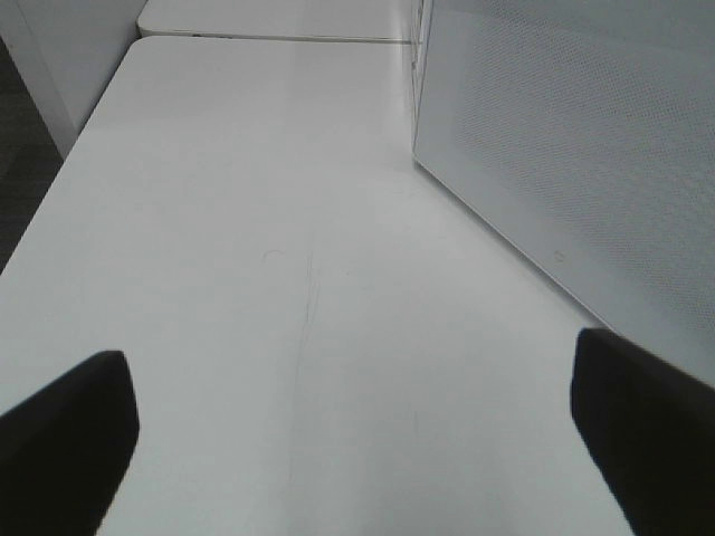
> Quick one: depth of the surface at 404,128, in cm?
58.9 cm
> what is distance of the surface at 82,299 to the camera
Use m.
0.441 m
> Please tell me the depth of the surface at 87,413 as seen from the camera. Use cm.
10.1 cm
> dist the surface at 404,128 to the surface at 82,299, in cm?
35.0 cm
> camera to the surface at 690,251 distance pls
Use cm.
32.9 cm
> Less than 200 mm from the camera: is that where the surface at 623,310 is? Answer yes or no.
no
